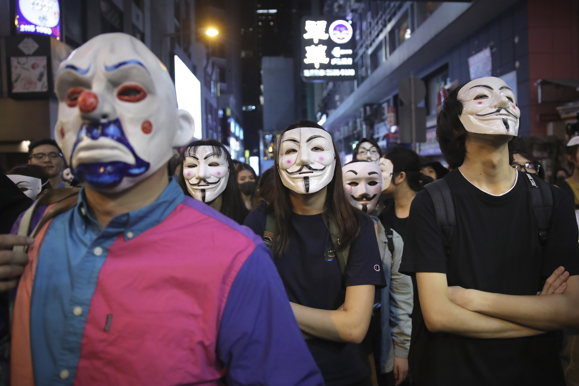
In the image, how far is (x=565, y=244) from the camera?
6.63 ft

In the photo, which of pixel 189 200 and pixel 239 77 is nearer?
pixel 189 200

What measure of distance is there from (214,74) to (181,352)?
1404 inches

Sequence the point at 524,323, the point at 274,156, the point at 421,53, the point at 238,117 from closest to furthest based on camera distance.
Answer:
the point at 524,323 < the point at 274,156 < the point at 421,53 < the point at 238,117

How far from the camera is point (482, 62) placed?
39.3 ft

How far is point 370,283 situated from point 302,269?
358 mm

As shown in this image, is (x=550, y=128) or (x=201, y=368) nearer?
(x=201, y=368)

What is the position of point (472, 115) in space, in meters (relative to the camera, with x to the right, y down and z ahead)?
(0.95, -0.40, 2.21)

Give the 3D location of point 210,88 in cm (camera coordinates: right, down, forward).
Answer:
(-579, -763, 3106)

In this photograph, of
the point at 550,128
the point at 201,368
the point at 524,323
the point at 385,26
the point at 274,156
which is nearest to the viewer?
the point at 201,368

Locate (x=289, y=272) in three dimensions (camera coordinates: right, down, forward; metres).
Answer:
(0.00, 0.42, 2.22)

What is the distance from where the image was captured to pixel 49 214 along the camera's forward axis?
54.3 inches

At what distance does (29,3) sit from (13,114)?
279 centimetres

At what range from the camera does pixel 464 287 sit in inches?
81.8

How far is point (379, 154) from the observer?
5.50 metres

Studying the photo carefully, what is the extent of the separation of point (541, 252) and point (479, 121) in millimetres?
720

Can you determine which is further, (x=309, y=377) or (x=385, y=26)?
(x=385, y=26)

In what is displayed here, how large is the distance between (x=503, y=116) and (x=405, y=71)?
16317mm

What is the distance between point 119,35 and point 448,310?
1.77m

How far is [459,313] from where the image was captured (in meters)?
1.97

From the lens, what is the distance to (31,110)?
10891mm

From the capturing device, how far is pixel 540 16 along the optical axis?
9.78m

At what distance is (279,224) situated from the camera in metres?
2.35
